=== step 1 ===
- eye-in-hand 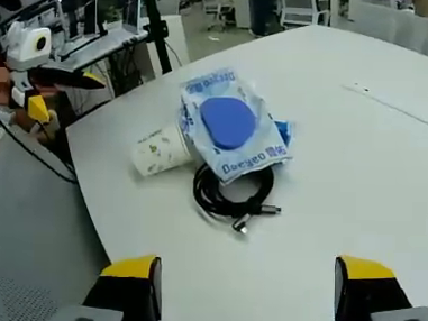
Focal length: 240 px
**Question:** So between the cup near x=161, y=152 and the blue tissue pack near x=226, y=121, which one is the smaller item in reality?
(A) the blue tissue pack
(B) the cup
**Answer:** (B) the cup

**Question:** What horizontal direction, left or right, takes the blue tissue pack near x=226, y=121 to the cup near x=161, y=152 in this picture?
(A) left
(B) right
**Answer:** (A) left

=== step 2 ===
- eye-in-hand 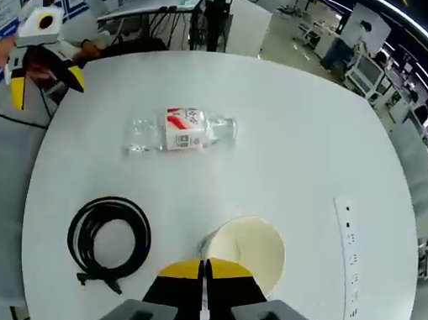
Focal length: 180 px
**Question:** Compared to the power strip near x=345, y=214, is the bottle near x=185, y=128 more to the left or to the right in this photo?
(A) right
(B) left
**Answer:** (B) left

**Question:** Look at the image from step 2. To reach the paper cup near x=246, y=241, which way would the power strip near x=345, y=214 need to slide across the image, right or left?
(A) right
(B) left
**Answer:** (B) left

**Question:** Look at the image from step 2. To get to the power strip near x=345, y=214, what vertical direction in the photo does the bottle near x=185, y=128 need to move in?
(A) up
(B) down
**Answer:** (B) down

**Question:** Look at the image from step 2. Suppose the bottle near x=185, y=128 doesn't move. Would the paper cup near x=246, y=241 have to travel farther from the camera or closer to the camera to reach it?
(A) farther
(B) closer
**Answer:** (A) farther

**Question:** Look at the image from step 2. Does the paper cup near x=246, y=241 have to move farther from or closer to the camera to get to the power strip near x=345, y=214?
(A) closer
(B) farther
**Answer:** (B) farther

